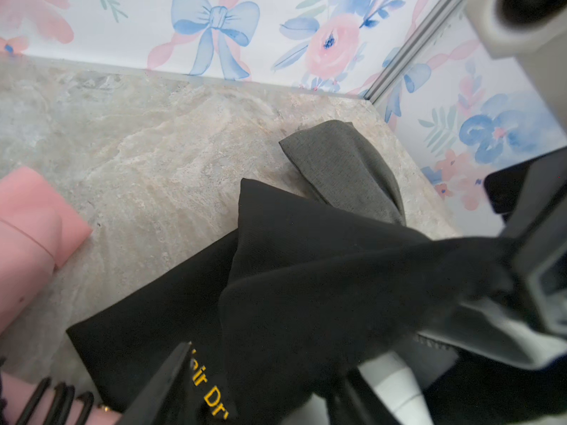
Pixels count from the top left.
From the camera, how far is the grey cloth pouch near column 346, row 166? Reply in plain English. About 35.5cm from the camera.
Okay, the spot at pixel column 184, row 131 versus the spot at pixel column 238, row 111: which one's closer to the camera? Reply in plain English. The spot at pixel column 184, row 131 is the nearer one.
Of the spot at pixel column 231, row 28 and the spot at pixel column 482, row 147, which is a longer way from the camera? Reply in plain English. My answer is the spot at pixel column 482, row 147.
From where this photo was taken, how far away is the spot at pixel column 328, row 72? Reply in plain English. Roughly 57.6cm from the viewpoint.
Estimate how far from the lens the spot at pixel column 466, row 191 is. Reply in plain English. The spot at pixel column 466, row 191 sits about 62.3cm away.
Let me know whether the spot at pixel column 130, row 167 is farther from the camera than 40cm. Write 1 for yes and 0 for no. 0
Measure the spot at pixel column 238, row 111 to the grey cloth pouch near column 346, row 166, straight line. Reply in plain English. I get 19.5cm.
